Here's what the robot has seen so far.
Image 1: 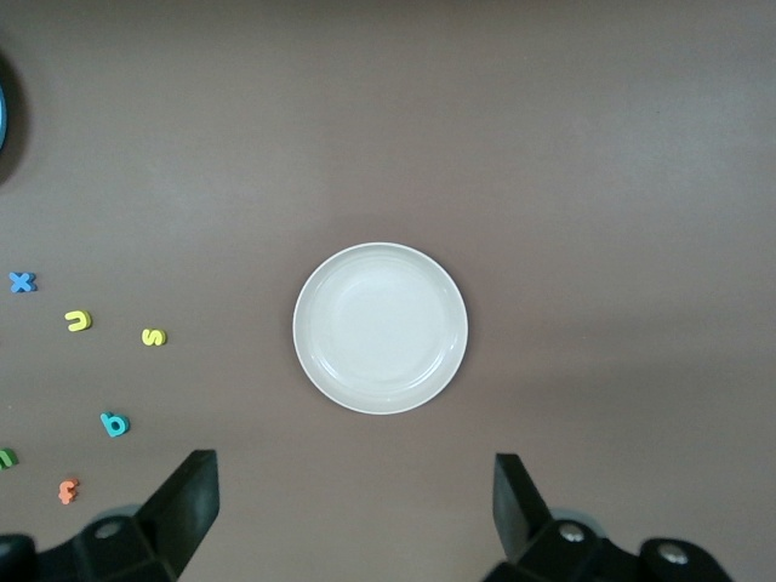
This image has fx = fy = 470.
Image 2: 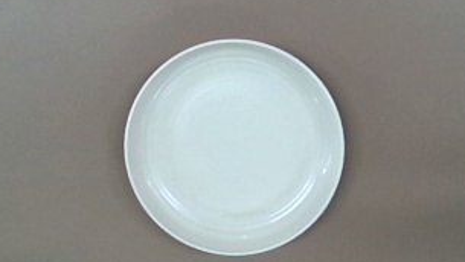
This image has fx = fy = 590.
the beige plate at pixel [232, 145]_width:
20.0 centimeters
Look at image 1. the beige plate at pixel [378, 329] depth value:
55.2 centimeters
